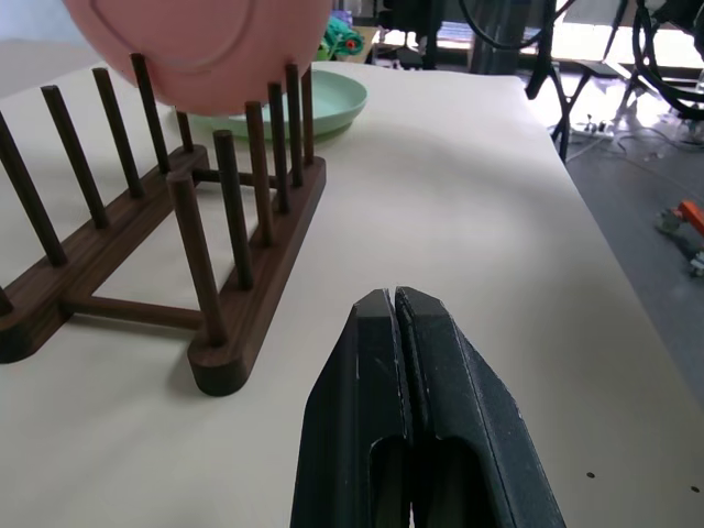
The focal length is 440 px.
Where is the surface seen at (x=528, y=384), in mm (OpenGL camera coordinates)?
(85, -57, -207)

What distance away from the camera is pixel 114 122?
281mm

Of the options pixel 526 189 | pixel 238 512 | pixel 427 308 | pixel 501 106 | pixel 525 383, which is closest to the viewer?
pixel 427 308

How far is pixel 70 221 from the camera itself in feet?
1.019

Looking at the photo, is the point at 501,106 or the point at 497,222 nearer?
the point at 497,222

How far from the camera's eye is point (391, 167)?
15.40 inches

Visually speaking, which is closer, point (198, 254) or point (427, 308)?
point (427, 308)

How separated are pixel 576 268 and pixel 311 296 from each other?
17.4cm

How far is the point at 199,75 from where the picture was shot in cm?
30.1

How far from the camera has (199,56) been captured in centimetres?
29.3

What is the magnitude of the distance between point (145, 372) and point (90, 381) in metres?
0.024

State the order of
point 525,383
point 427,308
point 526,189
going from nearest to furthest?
point 427,308
point 525,383
point 526,189

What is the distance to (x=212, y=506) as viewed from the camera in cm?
15.8

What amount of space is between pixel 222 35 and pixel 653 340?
0.316 meters

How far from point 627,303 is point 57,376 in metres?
0.310

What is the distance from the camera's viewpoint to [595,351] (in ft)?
0.742

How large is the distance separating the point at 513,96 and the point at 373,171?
330 mm

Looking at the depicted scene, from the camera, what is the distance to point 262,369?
212 mm

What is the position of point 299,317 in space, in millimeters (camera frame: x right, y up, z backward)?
(-28, -28, -241)

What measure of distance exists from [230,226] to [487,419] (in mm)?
173

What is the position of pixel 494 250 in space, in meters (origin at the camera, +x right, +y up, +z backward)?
(0.098, 0.011, -0.296)

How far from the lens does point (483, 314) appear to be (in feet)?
0.805
